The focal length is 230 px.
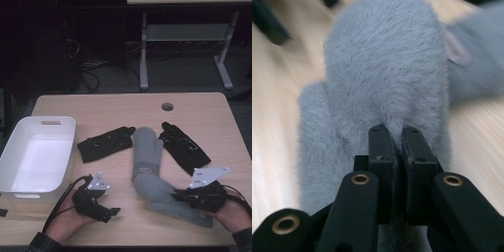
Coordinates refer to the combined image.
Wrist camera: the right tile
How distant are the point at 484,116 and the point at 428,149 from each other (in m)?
0.13

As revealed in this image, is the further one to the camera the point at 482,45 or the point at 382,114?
the point at 482,45

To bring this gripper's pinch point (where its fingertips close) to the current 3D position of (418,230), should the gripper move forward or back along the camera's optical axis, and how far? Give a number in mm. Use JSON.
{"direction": "back", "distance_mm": 24}

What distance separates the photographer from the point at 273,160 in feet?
0.57

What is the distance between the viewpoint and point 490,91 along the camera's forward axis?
19.8 cm

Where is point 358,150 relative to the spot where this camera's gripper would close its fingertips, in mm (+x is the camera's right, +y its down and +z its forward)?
(-16, 6, 21)

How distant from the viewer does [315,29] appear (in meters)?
0.24

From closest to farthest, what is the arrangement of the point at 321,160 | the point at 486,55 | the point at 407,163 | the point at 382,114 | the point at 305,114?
the point at 407,163 < the point at 382,114 < the point at 321,160 < the point at 305,114 < the point at 486,55

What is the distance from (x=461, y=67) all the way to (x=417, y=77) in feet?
0.27

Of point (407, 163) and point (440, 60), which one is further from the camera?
point (440, 60)

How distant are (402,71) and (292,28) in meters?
0.18

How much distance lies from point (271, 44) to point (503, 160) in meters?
0.24

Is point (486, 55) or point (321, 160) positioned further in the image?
point (486, 55)

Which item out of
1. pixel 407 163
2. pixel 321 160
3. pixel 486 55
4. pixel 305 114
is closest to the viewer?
pixel 407 163

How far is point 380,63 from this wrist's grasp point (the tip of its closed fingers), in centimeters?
4.9

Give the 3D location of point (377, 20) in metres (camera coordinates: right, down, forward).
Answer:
(0.000, -0.067, 0.144)

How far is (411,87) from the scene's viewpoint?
0.398 feet

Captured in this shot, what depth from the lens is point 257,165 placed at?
0.17m

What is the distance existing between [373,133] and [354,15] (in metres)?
0.10

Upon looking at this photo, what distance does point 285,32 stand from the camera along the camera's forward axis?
197 millimetres

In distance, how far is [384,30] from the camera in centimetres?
13.8

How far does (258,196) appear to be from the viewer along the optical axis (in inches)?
6.25

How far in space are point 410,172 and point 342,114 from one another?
0.08 meters

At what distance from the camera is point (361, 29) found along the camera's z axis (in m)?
0.15

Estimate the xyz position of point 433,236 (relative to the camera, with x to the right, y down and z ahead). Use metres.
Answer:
(0.018, 0.037, 0.076)

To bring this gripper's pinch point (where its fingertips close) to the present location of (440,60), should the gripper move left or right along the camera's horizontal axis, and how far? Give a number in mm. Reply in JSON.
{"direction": "right", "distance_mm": 30}

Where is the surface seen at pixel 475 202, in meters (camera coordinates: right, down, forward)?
(0.026, 0.021, 0.062)
